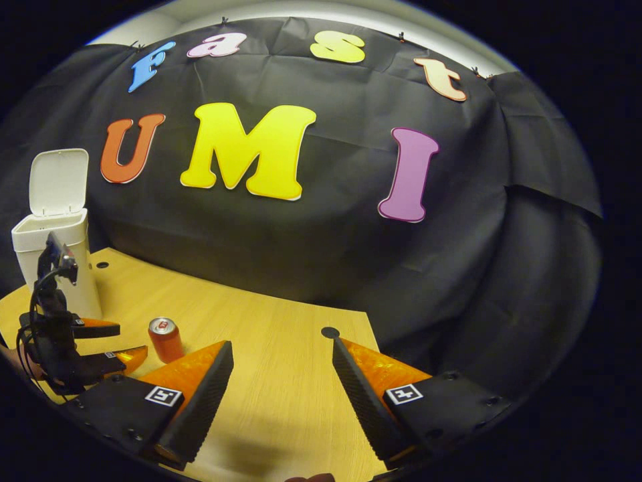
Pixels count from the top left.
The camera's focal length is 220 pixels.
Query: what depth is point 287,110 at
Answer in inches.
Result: about 18.2 inches
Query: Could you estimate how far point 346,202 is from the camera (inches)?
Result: about 21.2 inches
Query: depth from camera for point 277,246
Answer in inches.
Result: about 22.4 inches
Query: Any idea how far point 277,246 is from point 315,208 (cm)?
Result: about 15.5 centimetres
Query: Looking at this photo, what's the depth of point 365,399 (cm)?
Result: about 7.3 centimetres
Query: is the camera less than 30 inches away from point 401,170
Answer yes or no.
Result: yes
